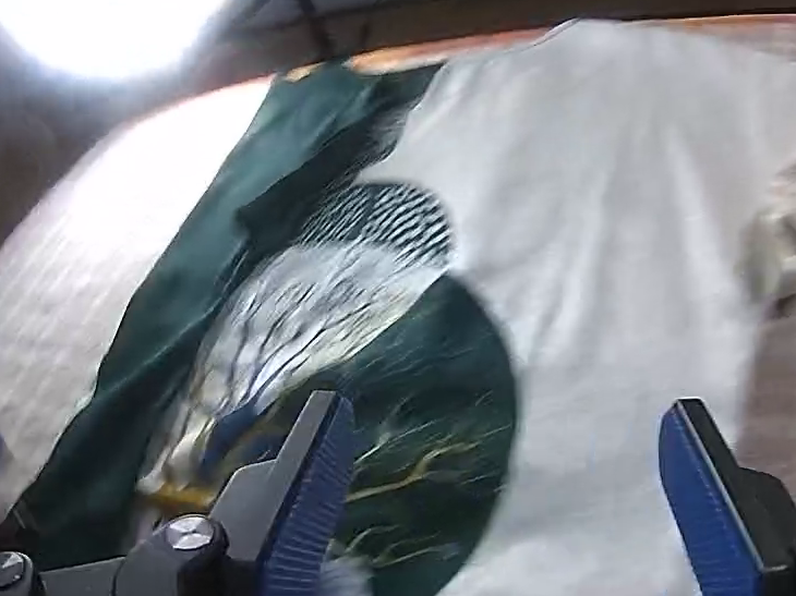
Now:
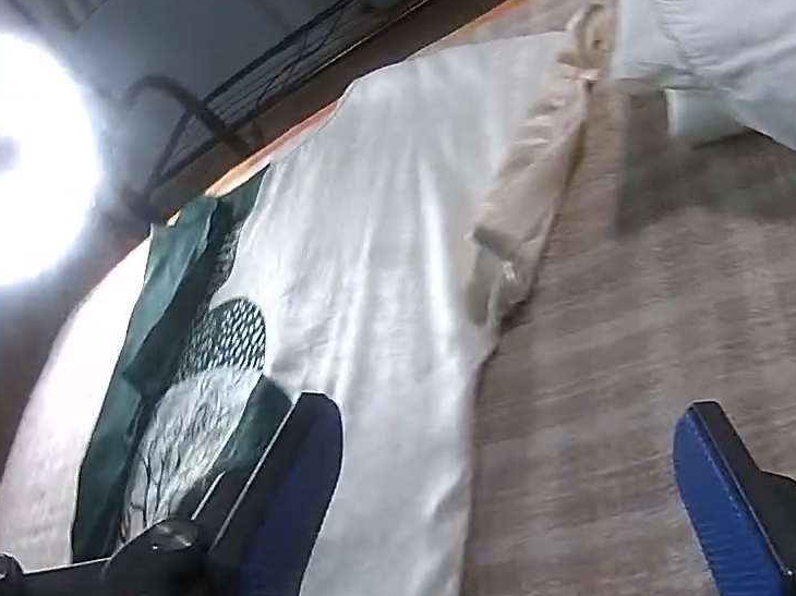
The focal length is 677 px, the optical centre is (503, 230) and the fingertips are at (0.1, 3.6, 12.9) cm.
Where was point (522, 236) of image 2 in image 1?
out of view
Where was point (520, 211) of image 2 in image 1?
out of view
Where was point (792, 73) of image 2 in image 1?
out of view
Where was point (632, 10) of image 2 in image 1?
out of view
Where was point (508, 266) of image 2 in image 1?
[795, 260]
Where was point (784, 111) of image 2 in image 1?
out of view
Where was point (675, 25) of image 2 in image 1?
out of view
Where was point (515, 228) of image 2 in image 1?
out of view
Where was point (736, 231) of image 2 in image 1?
out of view
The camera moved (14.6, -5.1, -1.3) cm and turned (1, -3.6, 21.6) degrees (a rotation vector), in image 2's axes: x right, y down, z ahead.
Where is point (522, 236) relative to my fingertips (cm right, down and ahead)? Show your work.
In image 1: out of view, so can't triangulate
Depth by eye ≈ 31.4 cm
Right of the camera = (x - centre x) × depth / focal length = (522 - 503) × 31.4 / 677 = 0.9 cm
Down from the camera = (y - centre y) × depth / focal length = (236 - 230) × 31.4 / 677 = 0.3 cm
Offset = (right, down, depth) - fingertips = (0.9, 0.3, 31.4) - (0.1, 3.6, 12.9) = (0.8, -3.3, 18.5) cm
Would the fingertips close on that exact spot? no
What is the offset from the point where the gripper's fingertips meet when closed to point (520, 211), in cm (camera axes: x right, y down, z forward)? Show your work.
In image 1: out of view, so can't triangulate
Depth by eye ≈ 32.1 cm
Right of the camera = (x - centre x) × depth / focal length = (520 - 503) × 32.1 / 677 = 0.8 cm
Down from the camera = (y - centre y) × depth / focal length = (211 - 230) × 32.1 / 677 = -0.9 cm
Offset = (right, down, depth) - fingertips = (0.8, -0.9, 32.1) - (0.1, 3.6, 12.9) = (0.7, -4.5, 19.2) cm
Would the fingertips close on that exact spot? no
